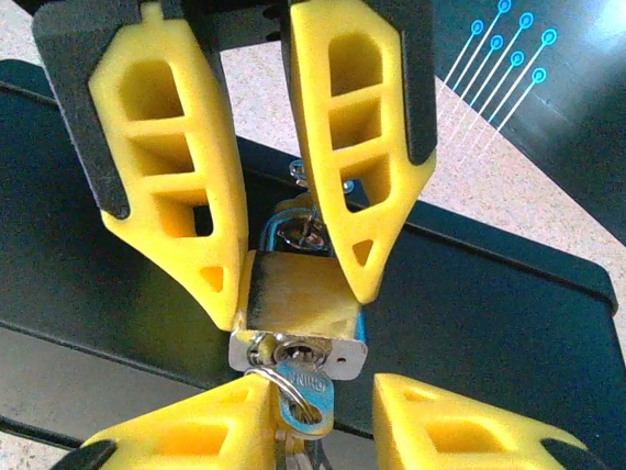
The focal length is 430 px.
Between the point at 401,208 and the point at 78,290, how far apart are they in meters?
0.082

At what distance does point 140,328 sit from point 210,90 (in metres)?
0.061

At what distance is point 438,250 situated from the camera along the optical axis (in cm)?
14.5

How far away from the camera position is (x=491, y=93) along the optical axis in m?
0.576

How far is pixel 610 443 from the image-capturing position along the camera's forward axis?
0.388 ft

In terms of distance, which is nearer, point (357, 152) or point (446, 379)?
point (357, 152)

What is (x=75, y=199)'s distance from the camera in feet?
0.406

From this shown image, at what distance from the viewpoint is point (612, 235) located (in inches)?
19.56

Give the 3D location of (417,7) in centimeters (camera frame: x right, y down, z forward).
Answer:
(1.9, -4.1, 7.7)

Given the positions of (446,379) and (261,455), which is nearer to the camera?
(261,455)

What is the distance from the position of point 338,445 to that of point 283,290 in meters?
0.046

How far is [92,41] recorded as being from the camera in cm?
7.3

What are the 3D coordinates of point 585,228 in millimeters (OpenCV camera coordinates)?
(317, -7, 490)

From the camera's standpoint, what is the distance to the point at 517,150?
1.839 ft

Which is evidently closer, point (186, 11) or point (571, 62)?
point (186, 11)

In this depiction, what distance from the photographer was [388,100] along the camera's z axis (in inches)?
3.26

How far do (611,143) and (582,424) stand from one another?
47.3 centimetres
